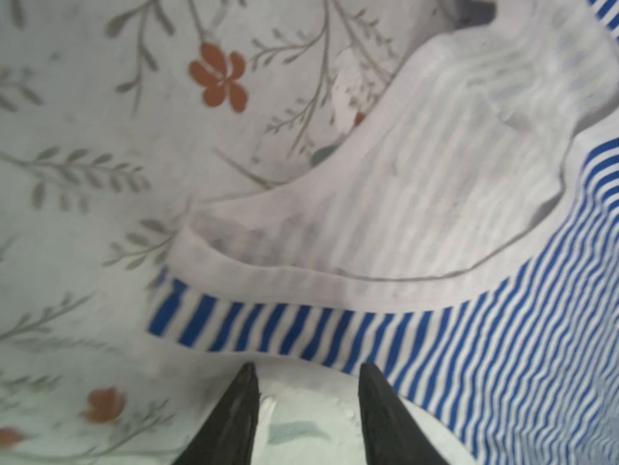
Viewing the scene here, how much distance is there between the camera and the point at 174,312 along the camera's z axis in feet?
0.287

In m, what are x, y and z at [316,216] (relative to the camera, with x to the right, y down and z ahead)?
(0.002, -0.006, 0.097)

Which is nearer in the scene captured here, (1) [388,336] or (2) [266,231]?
(2) [266,231]

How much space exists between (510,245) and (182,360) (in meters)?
0.152

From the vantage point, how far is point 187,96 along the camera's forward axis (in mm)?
80

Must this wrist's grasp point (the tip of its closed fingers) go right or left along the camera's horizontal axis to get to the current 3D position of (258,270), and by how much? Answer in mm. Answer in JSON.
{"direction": "left", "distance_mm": 19}

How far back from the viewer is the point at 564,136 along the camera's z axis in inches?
4.93

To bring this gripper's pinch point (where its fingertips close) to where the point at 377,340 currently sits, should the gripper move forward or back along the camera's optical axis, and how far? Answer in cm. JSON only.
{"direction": "forward", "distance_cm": 1.9}

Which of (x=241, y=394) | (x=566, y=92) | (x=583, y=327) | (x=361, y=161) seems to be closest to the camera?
(x=241, y=394)

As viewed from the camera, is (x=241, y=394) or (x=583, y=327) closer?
(x=241, y=394)

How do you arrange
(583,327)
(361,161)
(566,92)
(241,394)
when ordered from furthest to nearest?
(583,327) > (566,92) > (361,161) > (241,394)

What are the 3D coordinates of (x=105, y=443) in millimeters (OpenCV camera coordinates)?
(-67, 65, 87)

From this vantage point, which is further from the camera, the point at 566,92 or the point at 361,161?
the point at 566,92

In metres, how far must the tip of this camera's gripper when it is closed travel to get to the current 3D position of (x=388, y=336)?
0.040

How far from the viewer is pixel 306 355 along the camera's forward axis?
0.104 metres

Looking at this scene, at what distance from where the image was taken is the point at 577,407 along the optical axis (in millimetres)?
177

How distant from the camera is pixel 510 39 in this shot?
109mm

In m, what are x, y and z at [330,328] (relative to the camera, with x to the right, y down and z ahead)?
(0.008, 0.036, 0.105)

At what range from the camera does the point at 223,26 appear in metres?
0.080

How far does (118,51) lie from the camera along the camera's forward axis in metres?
0.074

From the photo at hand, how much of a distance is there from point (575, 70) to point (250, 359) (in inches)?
7.37

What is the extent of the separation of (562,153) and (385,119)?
0.100 m

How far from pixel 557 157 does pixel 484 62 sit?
0.061 m

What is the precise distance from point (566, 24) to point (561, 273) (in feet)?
0.384

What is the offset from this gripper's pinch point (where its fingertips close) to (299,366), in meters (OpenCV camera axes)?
(-0.005, -0.001, 0.009)

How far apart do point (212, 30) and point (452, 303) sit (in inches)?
5.50

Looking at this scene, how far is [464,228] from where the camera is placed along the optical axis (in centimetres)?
11.7
